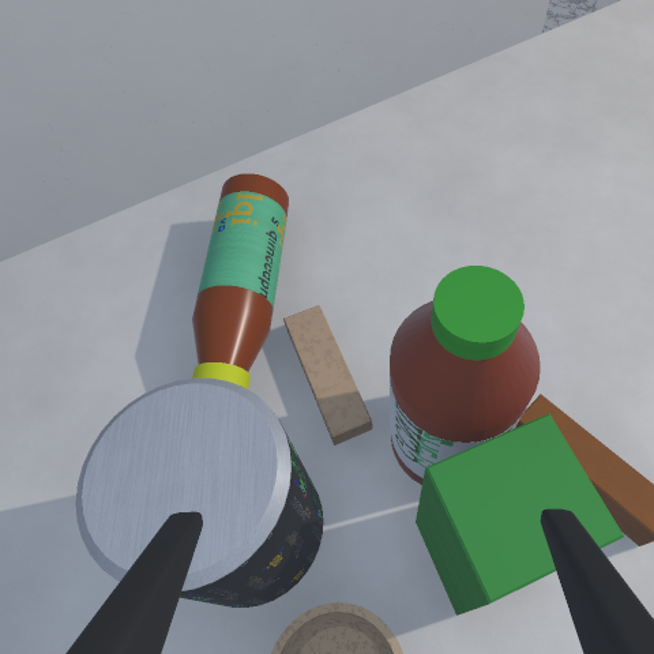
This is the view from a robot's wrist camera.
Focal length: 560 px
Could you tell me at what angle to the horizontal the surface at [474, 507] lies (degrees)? 0 degrees
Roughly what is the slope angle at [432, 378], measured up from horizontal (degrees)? 59 degrees
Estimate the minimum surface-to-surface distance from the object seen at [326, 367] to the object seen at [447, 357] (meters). 0.010 meters
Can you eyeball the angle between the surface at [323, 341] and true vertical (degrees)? 90 degrees
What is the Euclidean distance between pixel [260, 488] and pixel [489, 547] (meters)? 0.078 meters
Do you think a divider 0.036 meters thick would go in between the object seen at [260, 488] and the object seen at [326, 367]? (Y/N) N
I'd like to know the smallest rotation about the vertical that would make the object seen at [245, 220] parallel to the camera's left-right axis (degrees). 85 degrees
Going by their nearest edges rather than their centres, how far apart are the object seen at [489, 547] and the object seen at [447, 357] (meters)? 0.005 meters
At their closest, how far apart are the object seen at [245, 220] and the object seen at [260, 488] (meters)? 0.026 meters
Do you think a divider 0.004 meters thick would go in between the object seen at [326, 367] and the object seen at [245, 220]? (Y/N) Y
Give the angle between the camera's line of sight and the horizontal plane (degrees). 60 degrees
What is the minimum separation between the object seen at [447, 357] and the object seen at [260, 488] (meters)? 0.045 meters
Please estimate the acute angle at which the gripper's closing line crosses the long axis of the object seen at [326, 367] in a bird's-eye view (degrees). 67 degrees
